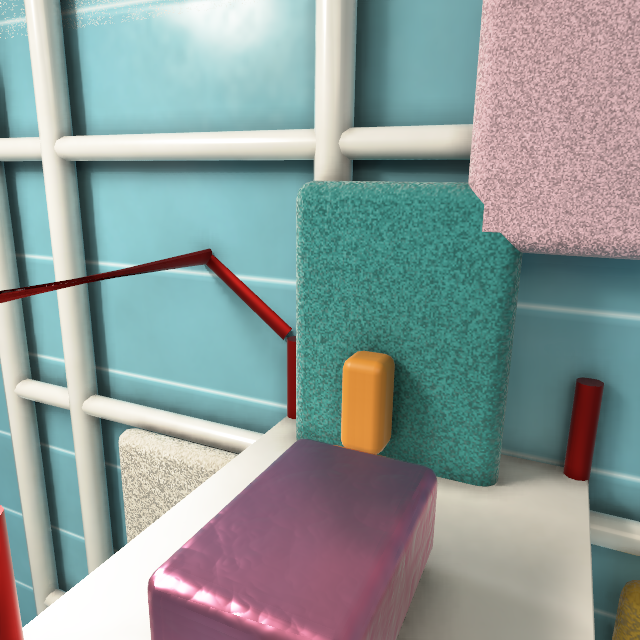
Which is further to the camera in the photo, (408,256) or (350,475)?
(408,256)

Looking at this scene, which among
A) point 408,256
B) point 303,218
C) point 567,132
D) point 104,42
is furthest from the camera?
point 104,42

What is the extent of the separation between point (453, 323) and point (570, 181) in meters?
0.206

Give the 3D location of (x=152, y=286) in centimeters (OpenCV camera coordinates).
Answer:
(-31.2, -6.2, 99.9)

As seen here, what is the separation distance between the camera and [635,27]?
52.6 centimetres

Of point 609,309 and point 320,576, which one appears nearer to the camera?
point 320,576

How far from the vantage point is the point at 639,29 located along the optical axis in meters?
0.525

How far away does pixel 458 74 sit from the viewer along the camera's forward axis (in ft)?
2.292

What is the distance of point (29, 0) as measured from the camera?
0.897m

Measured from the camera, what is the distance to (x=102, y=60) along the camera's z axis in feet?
3.058

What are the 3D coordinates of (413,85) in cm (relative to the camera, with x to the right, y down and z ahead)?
(12.6, -31.7, 72.5)

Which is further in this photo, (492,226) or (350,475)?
(492,226)

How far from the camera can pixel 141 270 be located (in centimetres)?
78.8

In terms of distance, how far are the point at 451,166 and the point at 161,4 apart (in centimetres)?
54.1

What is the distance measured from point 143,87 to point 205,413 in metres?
0.586

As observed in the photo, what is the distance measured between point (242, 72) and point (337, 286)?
0.379 m

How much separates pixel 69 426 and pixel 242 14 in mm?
909

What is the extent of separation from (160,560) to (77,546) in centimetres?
87.8

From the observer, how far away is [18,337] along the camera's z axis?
1.145m

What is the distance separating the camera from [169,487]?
37.33 inches

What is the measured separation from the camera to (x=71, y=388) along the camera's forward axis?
1072mm

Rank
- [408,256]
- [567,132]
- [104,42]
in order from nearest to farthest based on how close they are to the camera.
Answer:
[567,132] < [408,256] < [104,42]

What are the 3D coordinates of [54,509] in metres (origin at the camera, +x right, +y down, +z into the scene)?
(-0.635, 0.454, 1.284)
